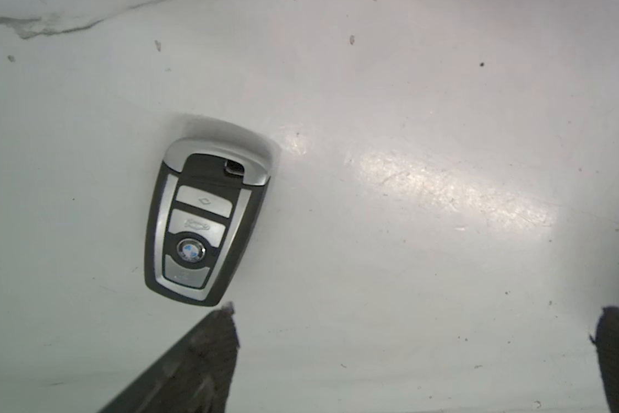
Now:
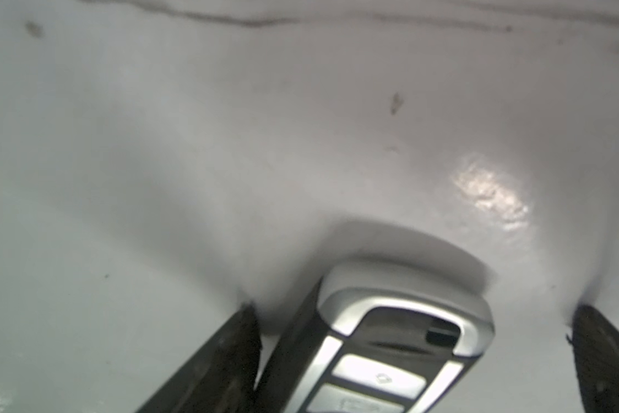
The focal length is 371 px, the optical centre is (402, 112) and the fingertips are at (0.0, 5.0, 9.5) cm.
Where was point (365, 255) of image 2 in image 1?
[189, 137]
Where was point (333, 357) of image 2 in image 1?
[175, 189]
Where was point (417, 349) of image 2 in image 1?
[221, 179]
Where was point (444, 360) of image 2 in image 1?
[239, 188]
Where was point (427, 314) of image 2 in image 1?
[222, 157]
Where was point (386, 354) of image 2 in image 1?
[203, 183]
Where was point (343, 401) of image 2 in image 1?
[188, 222]
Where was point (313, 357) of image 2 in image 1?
[163, 190]
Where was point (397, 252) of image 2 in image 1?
[205, 133]
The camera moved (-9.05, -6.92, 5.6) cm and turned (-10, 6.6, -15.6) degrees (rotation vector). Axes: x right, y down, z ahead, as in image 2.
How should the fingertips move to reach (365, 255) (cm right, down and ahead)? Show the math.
Match in image 1: (189, 137)
Lens distortion: small
Corrected for the turn = (189, 137) rotated by (10, -6.6, 15.6) degrees = (134, 2)
Parallax in y = 2 - 255 = -253 px
Pixels from centre = 2 - 112 = -110 px
Depth = (focal length * move down - pixels from centre * move ahead) / parallax = (371 * (-6.92) - (-110) * 5.6) / (-253) = (-2567.32 - (-616)) / (-253) = -1951.32 / (-253) = 7.7 cm
Right of the camera: about -0.8 cm
Down from the camera: about 2.8 cm
Offset = (right, down, depth) - fingertips = (-0.8, 2.8, 7.7) - (0.0, 5.0, 9.5) = (-0.8, -2.2, -1.8) cm
Between the fingers? no
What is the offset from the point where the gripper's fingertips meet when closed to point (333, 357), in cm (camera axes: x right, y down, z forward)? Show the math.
Match in image 1: (175, 189)
Lens distortion: small
Corrected for the turn = (175, 189) rotated by (10, -6.6, 15.6) degrees = (109, 53)
Parallax in y = 53 - 357 = -304 px
Pixels from centre = 53 - 112 = -59 px
Depth = (focal length * move down - pixels from centre * move ahead) / parallax = (371 * (-6.92) - (-59) * 5.6) / (-304) = (-2567.32 - (-330.4)) / (-304) = -2236.92 / (-304) = 7.4 cm
Right of the camera: about -1.4 cm
Down from the camera: about 4.6 cm
Offset = (right, down, depth) - fingertips = (-1.4, 4.6, 7.4) - (0.0, 5.0, 9.5) = (-1.4, -0.4, -2.1) cm
Between the fingers? maybe
